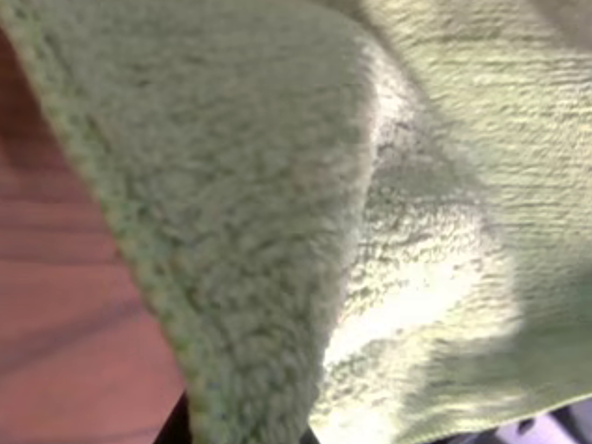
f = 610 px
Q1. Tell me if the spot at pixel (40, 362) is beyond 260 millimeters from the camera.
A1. No.

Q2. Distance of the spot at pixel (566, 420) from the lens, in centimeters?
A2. Roughly 316.9 centimeters.

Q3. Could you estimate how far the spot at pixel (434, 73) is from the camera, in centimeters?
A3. About 19.1 centimeters from the camera.

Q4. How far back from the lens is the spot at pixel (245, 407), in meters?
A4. Somewhere near 0.075 meters.

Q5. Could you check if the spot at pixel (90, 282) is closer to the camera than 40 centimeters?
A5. Yes.

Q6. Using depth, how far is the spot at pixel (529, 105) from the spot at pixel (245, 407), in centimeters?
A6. Best guess: 16.4 centimeters.

